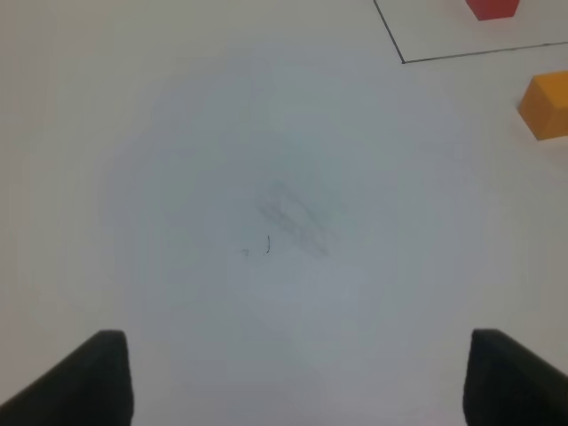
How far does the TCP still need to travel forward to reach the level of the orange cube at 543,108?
About 34.5 cm.
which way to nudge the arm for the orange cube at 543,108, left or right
Right.
